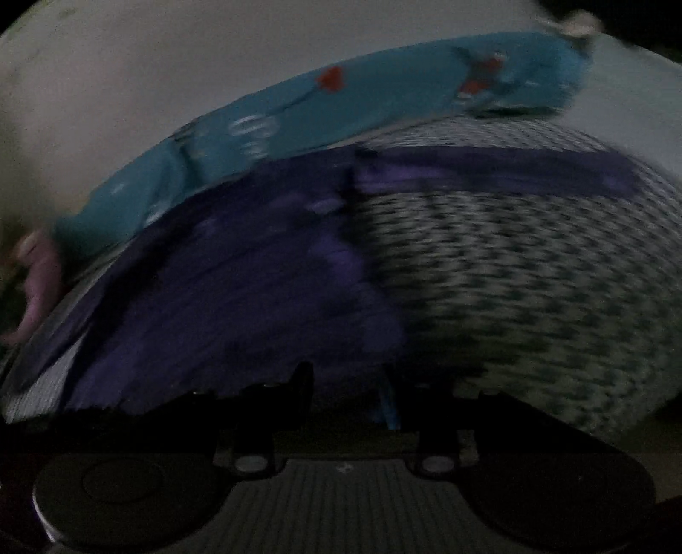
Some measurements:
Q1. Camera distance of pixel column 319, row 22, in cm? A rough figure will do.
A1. 48 cm, roughly.

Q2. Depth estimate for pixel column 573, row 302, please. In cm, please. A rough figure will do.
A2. Somewhere near 19 cm.

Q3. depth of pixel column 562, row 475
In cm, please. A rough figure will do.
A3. It's about 4 cm away.

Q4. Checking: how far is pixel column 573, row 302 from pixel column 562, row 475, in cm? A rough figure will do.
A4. About 19 cm apart.

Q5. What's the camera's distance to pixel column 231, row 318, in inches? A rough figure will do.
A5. Pixel column 231, row 318 sits about 12 in away.

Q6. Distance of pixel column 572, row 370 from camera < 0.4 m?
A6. yes

